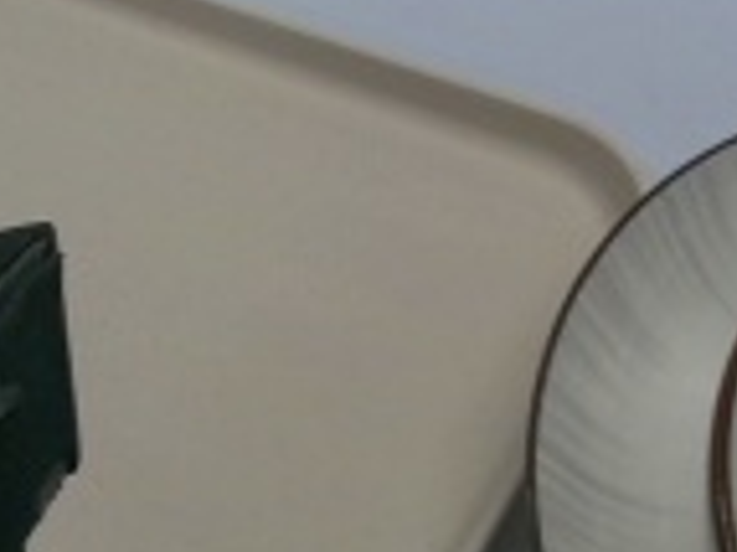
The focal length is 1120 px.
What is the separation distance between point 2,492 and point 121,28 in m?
0.245

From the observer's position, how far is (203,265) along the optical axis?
0.251 metres

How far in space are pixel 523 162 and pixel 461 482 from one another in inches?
3.33

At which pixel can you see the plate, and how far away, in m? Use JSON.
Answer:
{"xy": [651, 368], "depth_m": 0.206}

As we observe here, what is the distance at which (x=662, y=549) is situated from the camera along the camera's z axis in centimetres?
18.8

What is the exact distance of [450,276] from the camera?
9.52 inches

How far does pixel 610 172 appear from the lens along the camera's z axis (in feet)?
0.809

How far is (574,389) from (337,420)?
0.052 meters

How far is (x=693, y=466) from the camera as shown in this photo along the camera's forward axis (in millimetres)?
201

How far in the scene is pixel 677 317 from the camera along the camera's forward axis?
21.2cm

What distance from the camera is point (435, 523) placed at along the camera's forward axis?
0.205 meters

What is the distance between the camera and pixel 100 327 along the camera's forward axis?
24.3 cm

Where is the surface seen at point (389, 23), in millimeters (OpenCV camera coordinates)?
(6, -69, 304)

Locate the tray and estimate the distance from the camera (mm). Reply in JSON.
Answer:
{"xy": [7, 188], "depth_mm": 273}

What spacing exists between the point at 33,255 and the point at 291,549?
0.427 ft

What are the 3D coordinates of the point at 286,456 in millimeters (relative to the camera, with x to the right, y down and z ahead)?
(-15, 34, 218)
